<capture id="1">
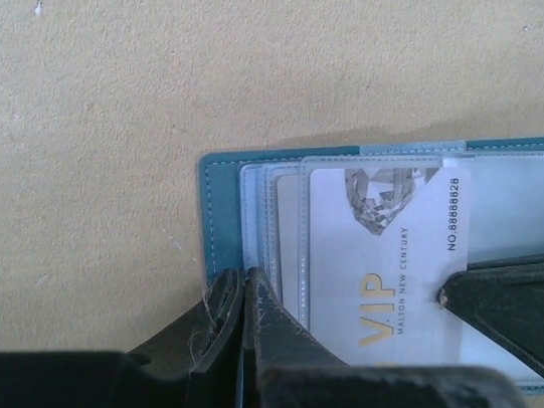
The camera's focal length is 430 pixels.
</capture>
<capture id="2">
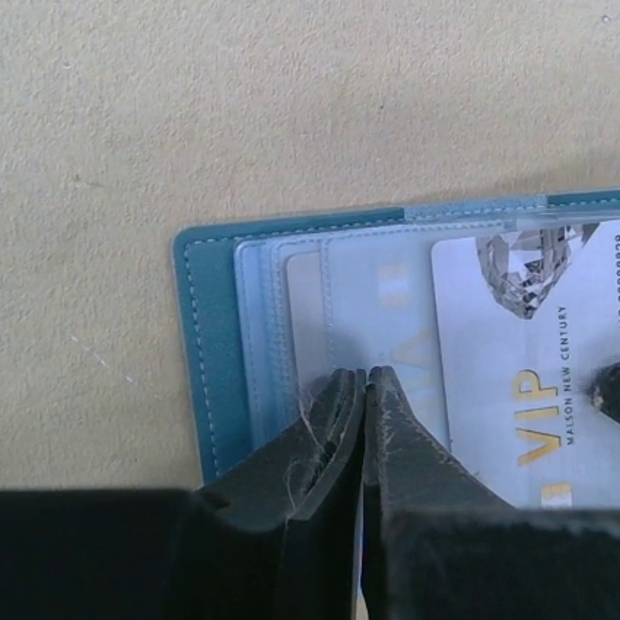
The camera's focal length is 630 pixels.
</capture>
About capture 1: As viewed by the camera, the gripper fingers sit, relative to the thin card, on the left.
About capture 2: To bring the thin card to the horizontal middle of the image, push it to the left.
